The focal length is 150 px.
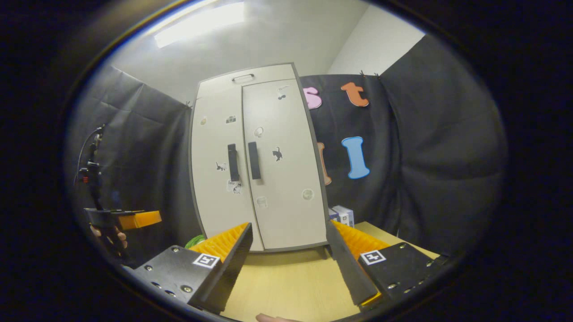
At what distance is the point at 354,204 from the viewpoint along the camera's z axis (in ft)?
2.89

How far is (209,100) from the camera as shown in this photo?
52.4 centimetres

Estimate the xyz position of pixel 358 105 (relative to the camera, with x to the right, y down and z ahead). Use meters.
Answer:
(0.535, -0.500, 0.900)

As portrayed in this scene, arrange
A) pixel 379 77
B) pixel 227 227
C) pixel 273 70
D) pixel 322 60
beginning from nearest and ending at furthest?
pixel 227 227
pixel 273 70
pixel 379 77
pixel 322 60

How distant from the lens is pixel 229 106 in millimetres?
520

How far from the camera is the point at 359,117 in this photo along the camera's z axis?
0.90m

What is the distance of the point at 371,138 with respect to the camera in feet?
2.88

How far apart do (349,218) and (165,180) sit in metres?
1.35

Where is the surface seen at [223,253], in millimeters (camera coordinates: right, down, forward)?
(-47, 75, 79)

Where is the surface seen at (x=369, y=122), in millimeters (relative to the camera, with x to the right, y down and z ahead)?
(605, -350, 888)

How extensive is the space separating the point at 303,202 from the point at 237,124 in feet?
1.35

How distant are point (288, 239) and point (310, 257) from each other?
219 mm

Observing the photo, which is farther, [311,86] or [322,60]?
[322,60]

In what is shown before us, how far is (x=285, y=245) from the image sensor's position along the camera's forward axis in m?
0.46

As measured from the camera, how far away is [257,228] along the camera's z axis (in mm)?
463

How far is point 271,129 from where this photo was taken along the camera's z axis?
504 mm

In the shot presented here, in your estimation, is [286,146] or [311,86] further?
[311,86]

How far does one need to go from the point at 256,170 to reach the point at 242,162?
6.4 centimetres

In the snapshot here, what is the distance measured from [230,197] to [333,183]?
655mm

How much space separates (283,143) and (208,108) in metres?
0.39

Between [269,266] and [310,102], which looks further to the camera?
[310,102]

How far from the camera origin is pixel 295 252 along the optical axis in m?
0.60

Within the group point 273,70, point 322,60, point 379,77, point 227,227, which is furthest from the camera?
point 322,60
